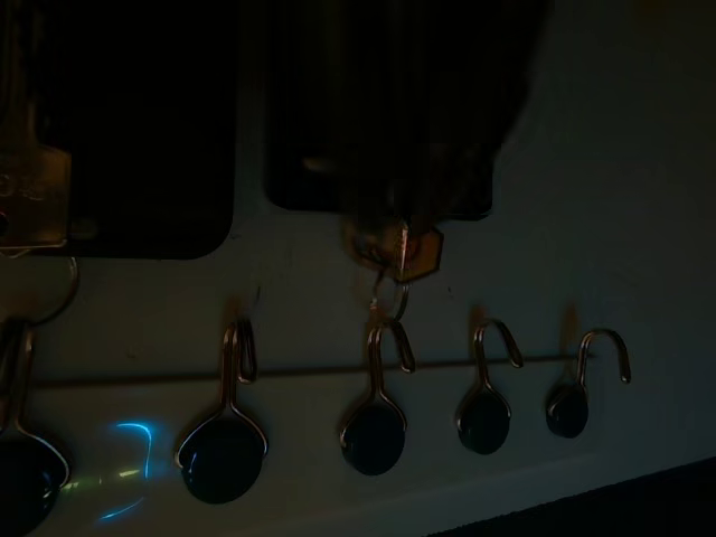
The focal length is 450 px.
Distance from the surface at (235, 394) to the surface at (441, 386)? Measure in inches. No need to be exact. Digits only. 3
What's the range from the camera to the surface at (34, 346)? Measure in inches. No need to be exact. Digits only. 4
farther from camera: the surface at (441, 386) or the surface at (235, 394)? surface at (441, 386)
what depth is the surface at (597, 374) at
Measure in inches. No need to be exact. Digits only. 8
